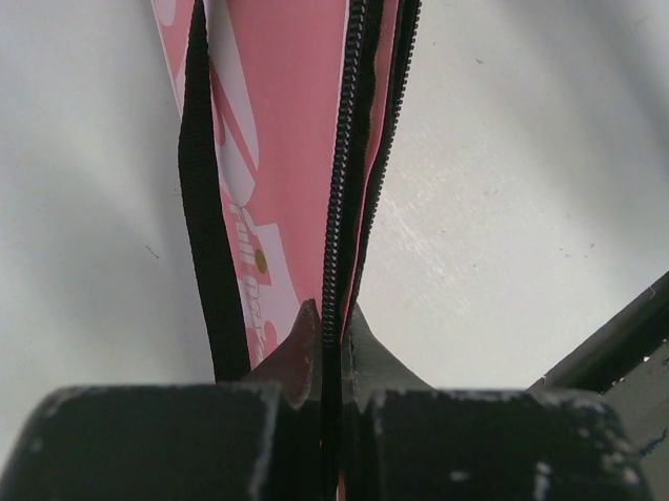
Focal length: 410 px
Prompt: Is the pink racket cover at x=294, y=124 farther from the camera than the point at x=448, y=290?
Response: No.

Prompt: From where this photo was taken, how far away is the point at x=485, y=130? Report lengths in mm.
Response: 271

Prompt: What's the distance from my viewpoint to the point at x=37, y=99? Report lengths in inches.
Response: 9.2

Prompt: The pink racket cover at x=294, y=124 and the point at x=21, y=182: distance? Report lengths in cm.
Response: 19.3

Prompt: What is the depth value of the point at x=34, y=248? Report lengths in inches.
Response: 9.4

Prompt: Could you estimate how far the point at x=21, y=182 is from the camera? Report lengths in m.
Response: 0.236

